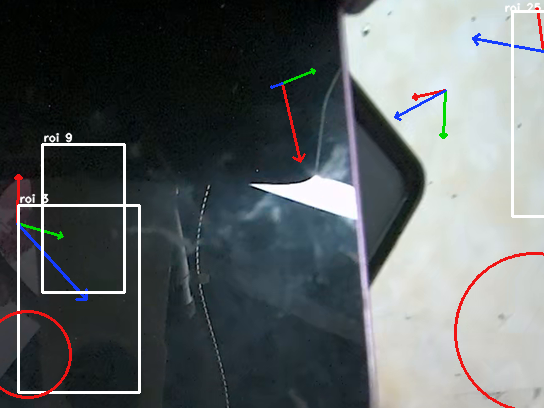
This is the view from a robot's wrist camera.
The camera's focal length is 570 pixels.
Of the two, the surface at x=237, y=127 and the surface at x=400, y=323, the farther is the surface at x=400, y=323.
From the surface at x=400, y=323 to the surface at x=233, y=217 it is 23.9 cm.
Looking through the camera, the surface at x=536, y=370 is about 37.2 cm away.
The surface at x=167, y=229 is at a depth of 8.2 cm.
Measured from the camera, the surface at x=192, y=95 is 8.8 cm away.
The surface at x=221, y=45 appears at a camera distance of 9.1 cm.
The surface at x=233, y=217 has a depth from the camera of 8.5 cm.
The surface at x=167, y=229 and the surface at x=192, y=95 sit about 1.9 cm from each other.
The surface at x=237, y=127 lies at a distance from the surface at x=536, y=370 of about 33.8 cm.
